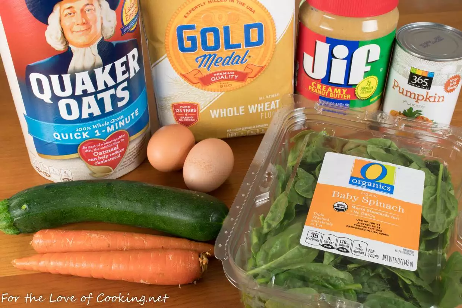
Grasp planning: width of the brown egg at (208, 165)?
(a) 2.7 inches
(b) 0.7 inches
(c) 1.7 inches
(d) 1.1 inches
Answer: c
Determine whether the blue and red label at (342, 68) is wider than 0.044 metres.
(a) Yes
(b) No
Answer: a
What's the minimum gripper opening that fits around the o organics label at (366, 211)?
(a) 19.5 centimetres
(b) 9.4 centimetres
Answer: b
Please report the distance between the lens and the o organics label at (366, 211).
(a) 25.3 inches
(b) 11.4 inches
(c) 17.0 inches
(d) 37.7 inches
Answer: a
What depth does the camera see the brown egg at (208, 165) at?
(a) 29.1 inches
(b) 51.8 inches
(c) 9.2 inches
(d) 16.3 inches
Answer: a
